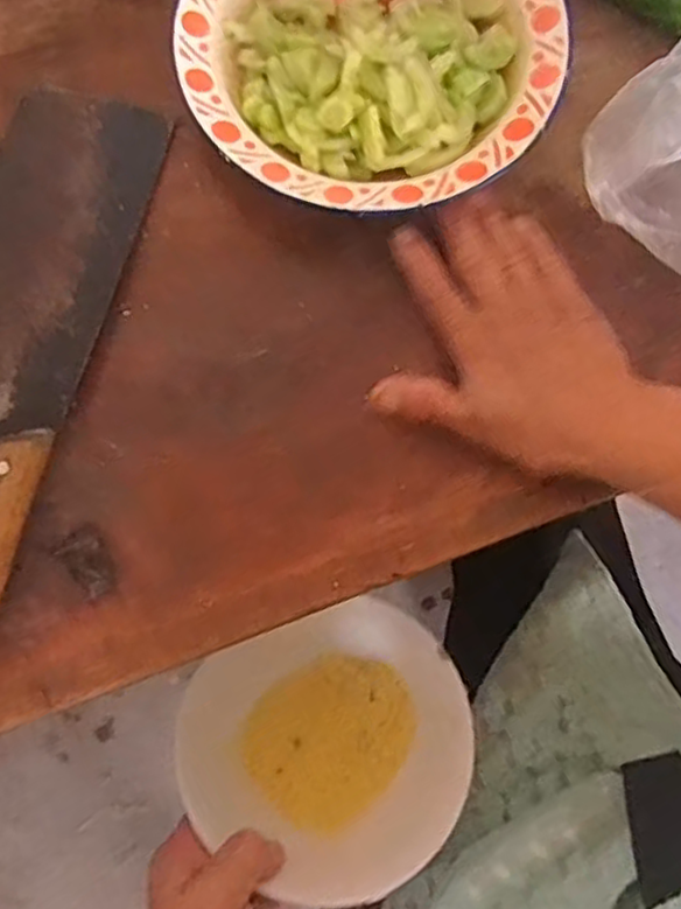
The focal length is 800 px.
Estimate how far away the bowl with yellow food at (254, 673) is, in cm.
44.2
